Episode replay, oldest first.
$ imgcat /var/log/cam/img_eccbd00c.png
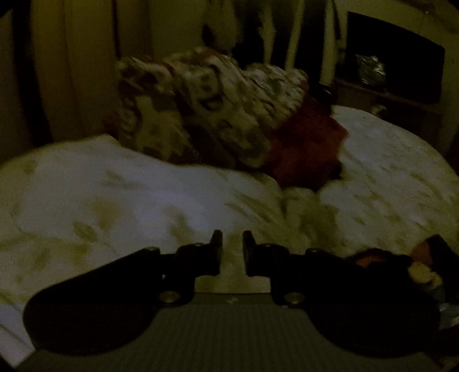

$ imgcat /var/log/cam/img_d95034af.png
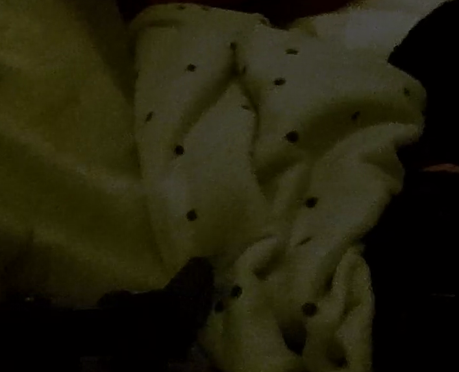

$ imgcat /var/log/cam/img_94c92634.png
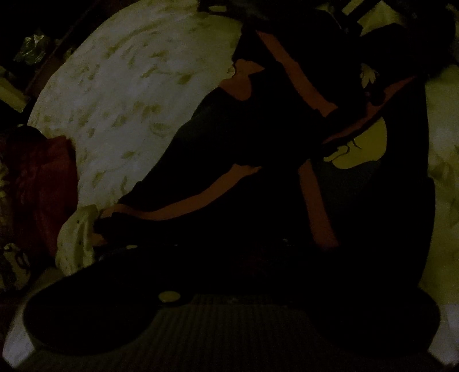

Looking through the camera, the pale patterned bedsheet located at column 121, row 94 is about 368 millimeters away.
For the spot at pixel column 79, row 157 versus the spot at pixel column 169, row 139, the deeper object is the spot at pixel column 79, row 157.
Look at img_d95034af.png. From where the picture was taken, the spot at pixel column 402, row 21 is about 300 millimeters away.
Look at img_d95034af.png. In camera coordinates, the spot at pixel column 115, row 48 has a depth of 220 millimeters.
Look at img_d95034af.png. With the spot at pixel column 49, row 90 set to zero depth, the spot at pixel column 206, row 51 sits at 60 millimeters.
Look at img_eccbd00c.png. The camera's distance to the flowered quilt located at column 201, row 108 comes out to 357 millimeters.
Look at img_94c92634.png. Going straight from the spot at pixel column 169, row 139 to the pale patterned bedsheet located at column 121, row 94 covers 193 millimeters.
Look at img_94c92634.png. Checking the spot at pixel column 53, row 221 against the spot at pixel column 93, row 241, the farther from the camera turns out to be the spot at pixel column 53, row 221.
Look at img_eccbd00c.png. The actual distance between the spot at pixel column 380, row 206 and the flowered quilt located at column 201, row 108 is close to 530 millimeters.
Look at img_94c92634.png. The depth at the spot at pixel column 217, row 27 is 332 millimeters.
